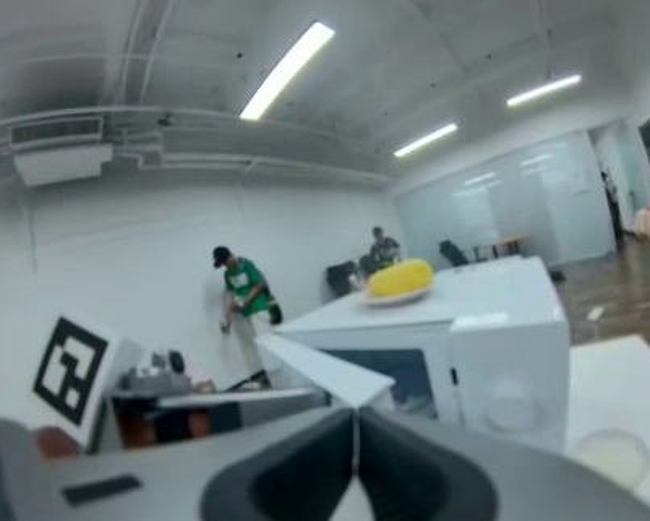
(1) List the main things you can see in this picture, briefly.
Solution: Gripper, white microwave, yellow object on a plate, black-and-white marker, people, ceiling lights, table, glass wall
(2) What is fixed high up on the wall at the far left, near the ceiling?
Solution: A white box-shaped unit with a vent
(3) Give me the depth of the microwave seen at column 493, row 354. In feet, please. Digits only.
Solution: 0.5
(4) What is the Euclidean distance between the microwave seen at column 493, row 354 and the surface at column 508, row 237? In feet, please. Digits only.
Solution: 16.4
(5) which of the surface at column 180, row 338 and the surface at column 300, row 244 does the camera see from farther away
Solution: surface at column 300, row 244
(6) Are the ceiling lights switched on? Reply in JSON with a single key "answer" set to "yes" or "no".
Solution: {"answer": "yes"}
